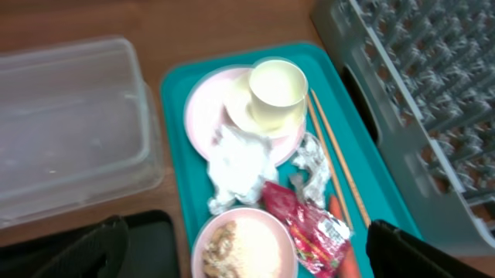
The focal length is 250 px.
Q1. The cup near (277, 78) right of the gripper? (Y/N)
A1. Y

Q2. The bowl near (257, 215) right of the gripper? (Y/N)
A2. Y

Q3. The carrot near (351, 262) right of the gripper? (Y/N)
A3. Y

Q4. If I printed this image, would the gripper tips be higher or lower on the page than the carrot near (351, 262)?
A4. The gripper tips are higher in the image.

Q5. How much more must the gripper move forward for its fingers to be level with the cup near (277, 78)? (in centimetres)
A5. 28.8 cm.

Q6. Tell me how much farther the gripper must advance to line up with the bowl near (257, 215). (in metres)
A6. About 0.170 m.

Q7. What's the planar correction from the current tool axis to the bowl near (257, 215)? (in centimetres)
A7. To line the gripper up with the bowl near (257, 215) in its own frame, it should move 1.2 cm to the right and 15.1 cm down.

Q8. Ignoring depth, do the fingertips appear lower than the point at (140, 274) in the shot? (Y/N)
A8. N.

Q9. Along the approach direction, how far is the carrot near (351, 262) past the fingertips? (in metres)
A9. Something like 0.141 m.

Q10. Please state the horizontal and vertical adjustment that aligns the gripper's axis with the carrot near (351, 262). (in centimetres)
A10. The gripper should go 12.9 cm to the right and 20.2 cm down.

